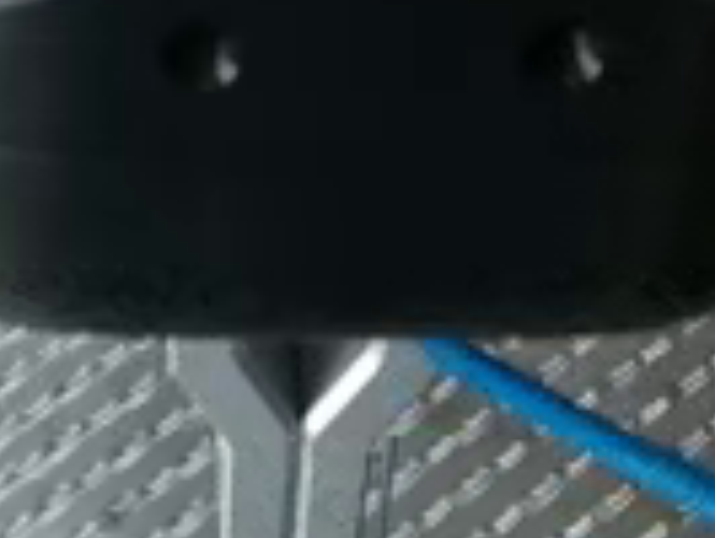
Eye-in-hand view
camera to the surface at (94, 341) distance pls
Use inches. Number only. 19.5
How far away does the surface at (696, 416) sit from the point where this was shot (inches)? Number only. 19.1
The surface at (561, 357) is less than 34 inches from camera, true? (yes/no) yes
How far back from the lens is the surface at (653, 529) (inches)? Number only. 18.5
